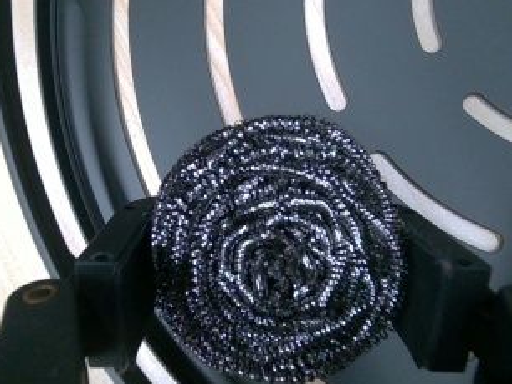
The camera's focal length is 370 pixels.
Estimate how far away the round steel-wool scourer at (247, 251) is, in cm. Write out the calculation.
Physical size ≈ 4.5 cm
Endpoints: (155, 259), (400, 240)
Size in pixels = √((400 − 155)² + (259 − 240)²) = 246 px
Distance from the camera = focal length × physical size / size in pixels = 370 × 4.5 / 246 = 6.8 cm
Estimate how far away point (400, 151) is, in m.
0.14
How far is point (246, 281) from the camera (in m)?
0.06
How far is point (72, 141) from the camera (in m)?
0.15
